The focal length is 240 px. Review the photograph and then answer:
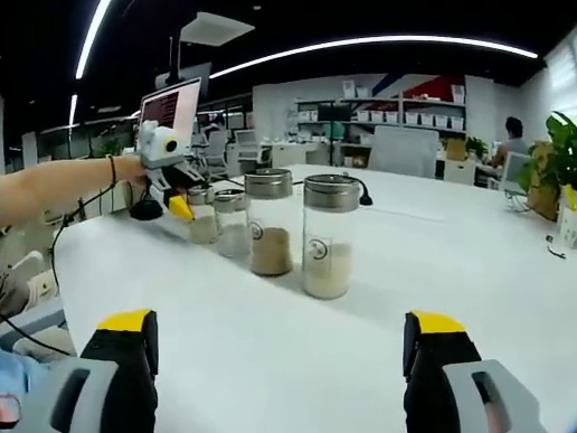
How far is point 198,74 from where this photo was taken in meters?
1.608

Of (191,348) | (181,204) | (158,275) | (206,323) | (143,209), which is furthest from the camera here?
(143,209)

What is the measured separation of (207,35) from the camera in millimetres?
2490

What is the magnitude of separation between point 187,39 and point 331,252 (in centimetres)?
378.2

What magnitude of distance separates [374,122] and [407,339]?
17.492 feet

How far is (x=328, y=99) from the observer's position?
4966mm

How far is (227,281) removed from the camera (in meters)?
0.270

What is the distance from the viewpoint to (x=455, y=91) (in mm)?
3325

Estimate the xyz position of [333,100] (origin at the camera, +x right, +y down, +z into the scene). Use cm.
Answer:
(106.1, -267.7, 491.9)

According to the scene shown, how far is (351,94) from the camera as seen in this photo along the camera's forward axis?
4683 millimetres

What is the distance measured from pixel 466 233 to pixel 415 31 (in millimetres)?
3778

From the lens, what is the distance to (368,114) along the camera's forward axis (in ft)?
15.334

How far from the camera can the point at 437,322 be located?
0.084 m

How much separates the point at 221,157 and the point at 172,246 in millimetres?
2946

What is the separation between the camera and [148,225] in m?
0.435

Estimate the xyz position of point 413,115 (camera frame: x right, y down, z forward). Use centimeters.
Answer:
(257.3, -203.5, 403.8)

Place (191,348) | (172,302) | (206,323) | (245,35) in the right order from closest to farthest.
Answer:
(191,348), (206,323), (172,302), (245,35)

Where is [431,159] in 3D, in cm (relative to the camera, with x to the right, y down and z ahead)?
(86.4, -33.6, 121.1)

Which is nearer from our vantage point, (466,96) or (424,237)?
(424,237)

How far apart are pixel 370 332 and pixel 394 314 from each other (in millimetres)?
37

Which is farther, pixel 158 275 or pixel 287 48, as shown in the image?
pixel 287 48

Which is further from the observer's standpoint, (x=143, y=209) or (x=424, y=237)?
(x=143, y=209)

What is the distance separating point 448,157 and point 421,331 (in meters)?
2.998
